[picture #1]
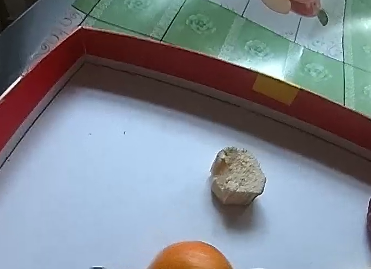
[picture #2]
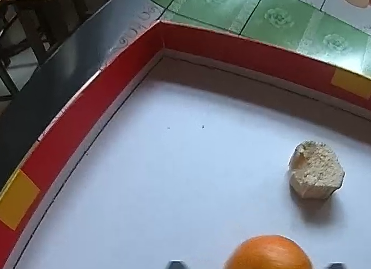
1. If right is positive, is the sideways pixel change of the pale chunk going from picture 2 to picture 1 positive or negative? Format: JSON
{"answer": "negative"}
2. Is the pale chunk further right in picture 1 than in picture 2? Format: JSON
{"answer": "no"}
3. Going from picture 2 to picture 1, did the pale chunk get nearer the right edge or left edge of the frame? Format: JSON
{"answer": "left edge"}
